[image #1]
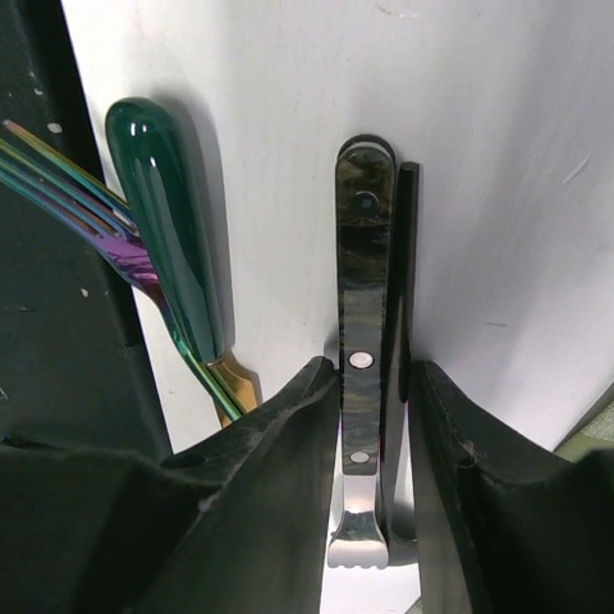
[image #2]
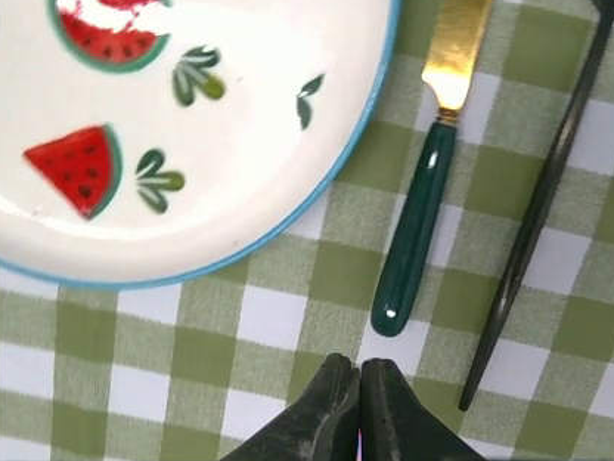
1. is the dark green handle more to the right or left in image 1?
left
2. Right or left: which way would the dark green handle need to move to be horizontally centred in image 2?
left
